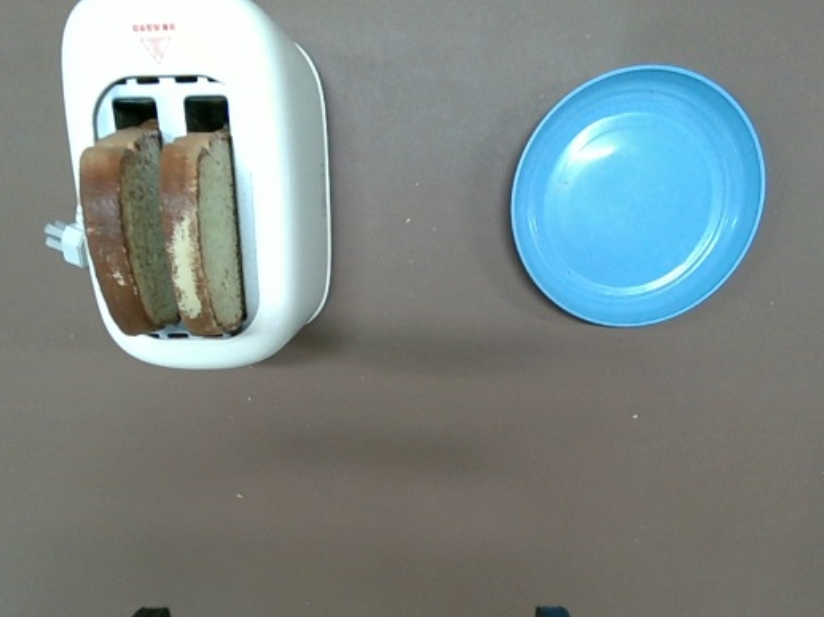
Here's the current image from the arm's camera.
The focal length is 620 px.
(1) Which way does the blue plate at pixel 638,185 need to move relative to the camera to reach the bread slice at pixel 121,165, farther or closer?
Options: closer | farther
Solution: closer
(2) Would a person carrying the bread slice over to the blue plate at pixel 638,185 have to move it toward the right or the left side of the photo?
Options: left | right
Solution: right
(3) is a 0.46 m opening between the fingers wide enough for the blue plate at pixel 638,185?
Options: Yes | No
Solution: Yes
